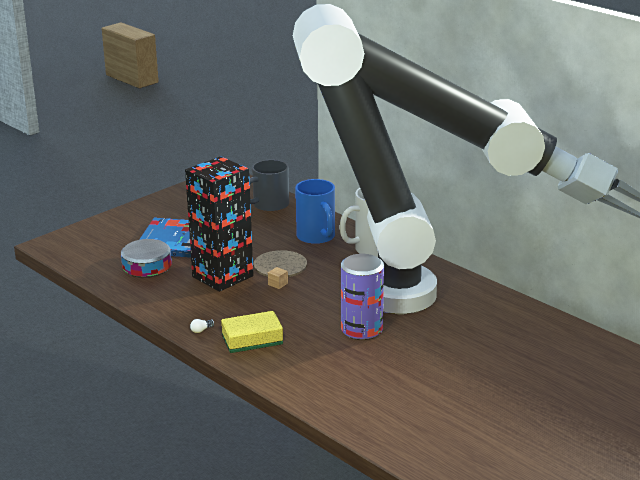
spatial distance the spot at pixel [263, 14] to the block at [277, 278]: 4.3 meters
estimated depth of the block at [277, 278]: 2.0 meters
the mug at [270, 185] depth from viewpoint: 2.3 meters
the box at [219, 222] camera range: 2.0 meters
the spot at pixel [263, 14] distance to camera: 6.2 meters
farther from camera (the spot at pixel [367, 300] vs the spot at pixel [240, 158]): the spot at pixel [240, 158]
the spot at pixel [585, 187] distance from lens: 2.0 meters
